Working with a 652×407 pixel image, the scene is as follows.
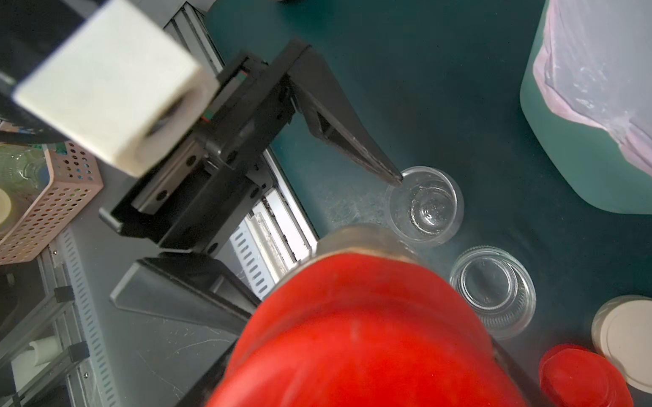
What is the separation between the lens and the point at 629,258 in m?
0.262

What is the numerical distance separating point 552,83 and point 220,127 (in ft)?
0.591

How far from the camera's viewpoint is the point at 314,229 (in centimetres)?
42.5

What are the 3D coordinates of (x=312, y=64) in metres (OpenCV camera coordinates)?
(-0.005, -0.063, 0.136)

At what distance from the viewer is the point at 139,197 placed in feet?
0.425

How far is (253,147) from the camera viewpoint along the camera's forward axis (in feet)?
0.483

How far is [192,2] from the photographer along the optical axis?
57.6cm

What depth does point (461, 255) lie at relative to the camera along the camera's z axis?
1.095 feet

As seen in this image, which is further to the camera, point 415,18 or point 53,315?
point 53,315

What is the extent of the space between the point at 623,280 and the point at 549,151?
14.4 centimetres

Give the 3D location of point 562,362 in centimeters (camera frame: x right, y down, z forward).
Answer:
(24.5, 15.4, 27.3)

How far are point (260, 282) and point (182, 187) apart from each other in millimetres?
322

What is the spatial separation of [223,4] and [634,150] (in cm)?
64.4

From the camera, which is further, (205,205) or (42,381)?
(42,381)

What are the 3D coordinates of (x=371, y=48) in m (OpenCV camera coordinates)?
(0.070, -0.216, 0.410)

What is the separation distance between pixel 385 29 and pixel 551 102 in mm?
320

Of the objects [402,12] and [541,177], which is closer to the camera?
[541,177]

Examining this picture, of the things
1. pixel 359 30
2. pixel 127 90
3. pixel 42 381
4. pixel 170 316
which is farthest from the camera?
pixel 42 381

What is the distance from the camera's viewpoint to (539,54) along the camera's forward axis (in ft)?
0.506

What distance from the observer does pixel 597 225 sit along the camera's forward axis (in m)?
0.275

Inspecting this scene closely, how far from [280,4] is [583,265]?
567mm

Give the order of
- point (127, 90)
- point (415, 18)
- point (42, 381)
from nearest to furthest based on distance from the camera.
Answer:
point (127, 90) < point (415, 18) < point (42, 381)

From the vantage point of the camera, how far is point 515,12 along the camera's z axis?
1.072ft
